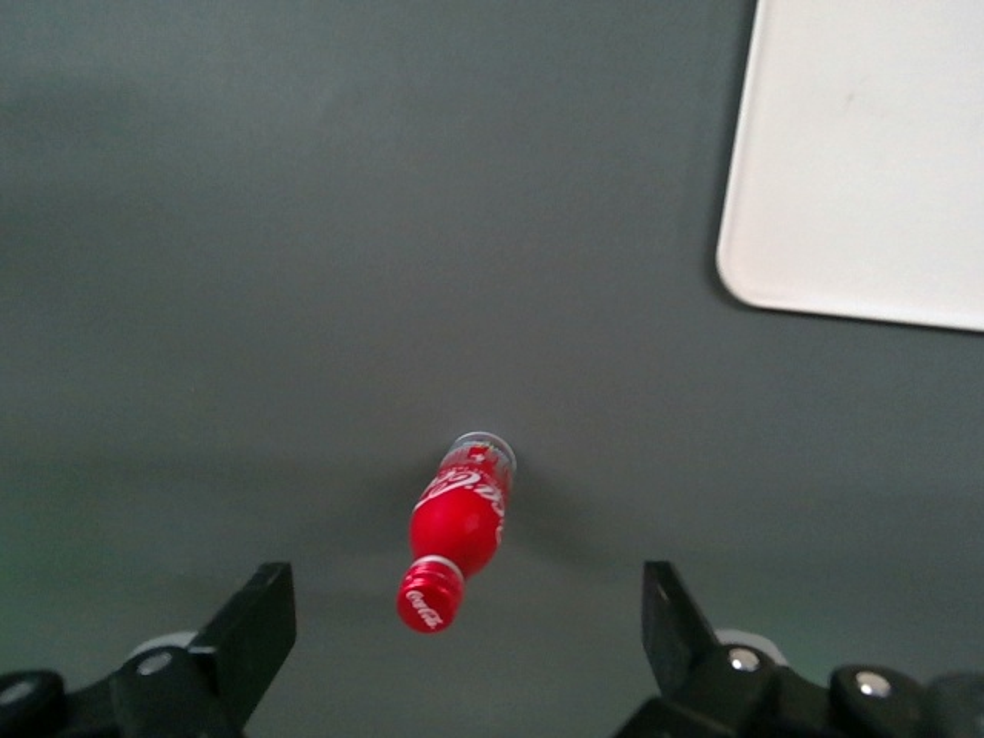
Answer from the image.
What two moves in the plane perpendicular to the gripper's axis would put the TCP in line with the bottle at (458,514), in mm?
left 13, then down 46
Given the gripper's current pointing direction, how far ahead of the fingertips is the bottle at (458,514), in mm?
161
